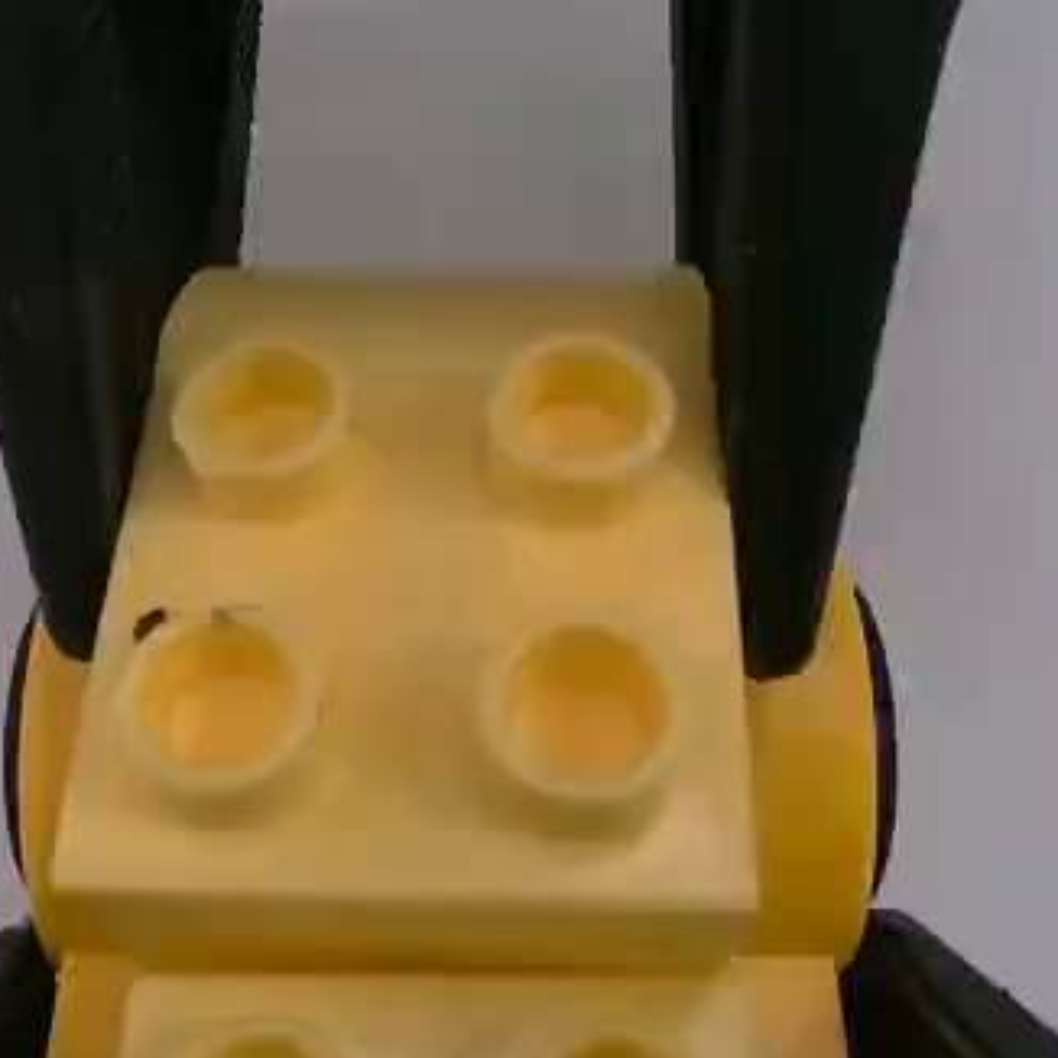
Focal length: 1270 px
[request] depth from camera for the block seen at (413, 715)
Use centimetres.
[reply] It's 6.1 cm away.
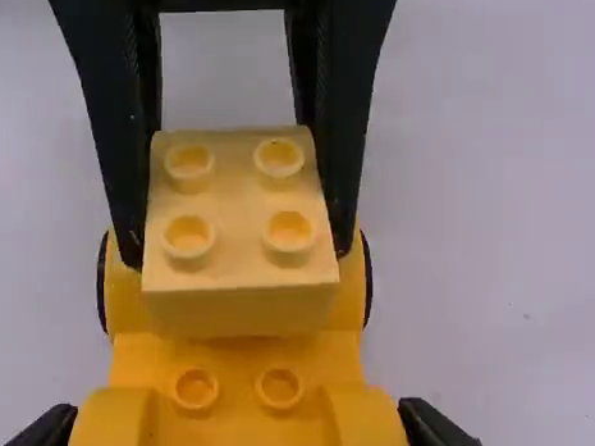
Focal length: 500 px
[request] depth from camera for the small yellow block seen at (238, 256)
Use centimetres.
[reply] It's 8.8 cm away.
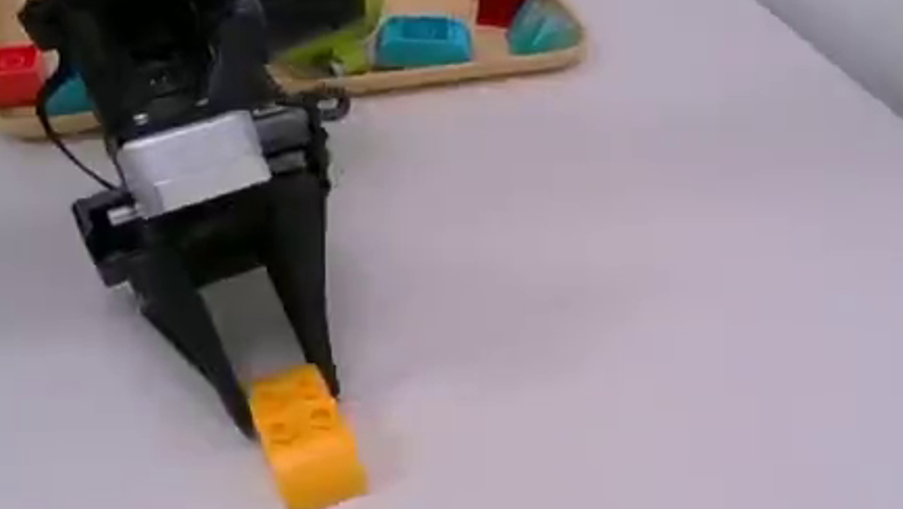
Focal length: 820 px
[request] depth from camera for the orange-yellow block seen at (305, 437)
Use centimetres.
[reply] It's 30.7 cm away.
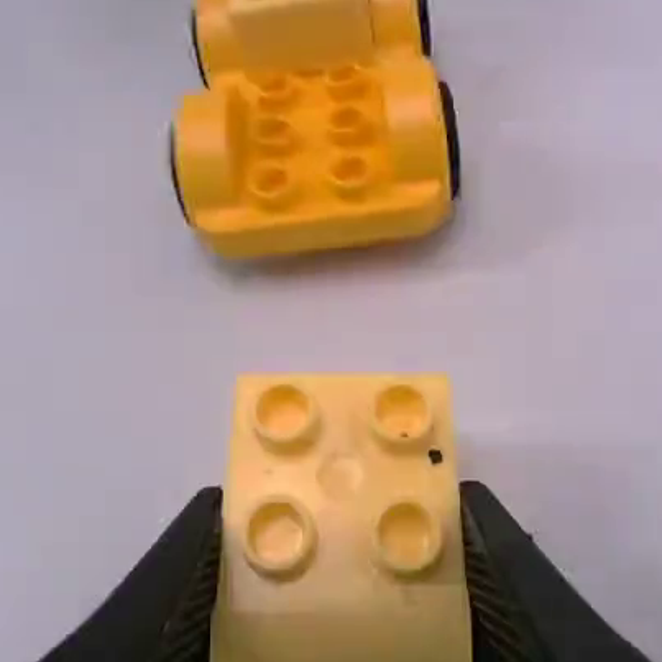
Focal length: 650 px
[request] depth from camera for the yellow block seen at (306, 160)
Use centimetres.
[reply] It's 13.9 cm away.
